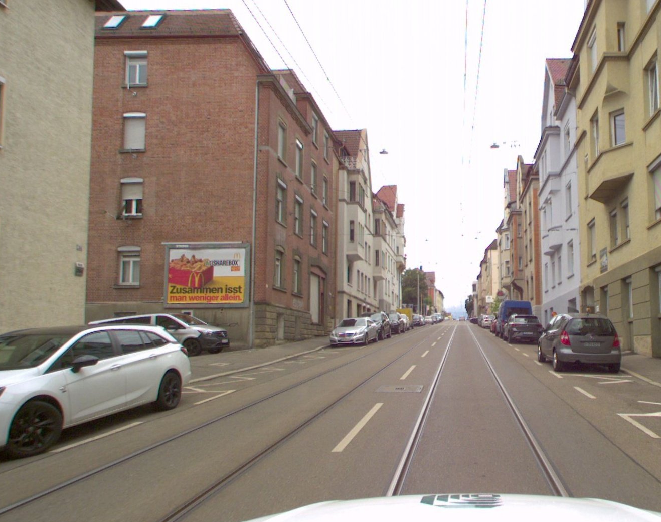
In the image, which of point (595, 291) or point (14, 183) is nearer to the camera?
point (14, 183)

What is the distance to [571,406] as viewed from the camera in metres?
7.01

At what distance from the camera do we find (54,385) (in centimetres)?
673

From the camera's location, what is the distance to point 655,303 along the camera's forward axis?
43.2 feet

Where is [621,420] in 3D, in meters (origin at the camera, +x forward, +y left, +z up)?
(5.90, -4.04, -2.19)

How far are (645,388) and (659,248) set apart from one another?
5.74 metres

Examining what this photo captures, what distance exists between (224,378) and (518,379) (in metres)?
7.64

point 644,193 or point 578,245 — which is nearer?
point 644,193

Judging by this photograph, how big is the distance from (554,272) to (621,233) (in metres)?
13.7

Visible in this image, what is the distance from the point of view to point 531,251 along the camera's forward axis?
1534 inches

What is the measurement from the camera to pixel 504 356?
1619cm

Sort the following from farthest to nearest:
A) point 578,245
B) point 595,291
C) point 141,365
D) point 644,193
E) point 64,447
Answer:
point 578,245 > point 595,291 > point 644,193 > point 141,365 > point 64,447

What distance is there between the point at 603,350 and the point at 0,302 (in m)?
13.3

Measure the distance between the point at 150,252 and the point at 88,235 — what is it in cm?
1207

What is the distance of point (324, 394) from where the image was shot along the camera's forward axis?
30.7 ft

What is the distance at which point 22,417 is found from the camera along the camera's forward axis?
6442 millimetres

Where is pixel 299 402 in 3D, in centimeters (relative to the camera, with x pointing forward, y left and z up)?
(859, 48, -242)

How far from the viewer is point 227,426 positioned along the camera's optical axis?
23.1ft

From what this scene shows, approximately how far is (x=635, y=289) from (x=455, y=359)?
662cm

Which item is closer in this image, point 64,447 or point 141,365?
point 64,447

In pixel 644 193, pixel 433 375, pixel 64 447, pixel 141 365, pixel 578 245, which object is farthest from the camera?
pixel 578 245

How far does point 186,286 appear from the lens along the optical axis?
24.7 m

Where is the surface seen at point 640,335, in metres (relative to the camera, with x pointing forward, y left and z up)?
(14.01, -10.15, -2.34)
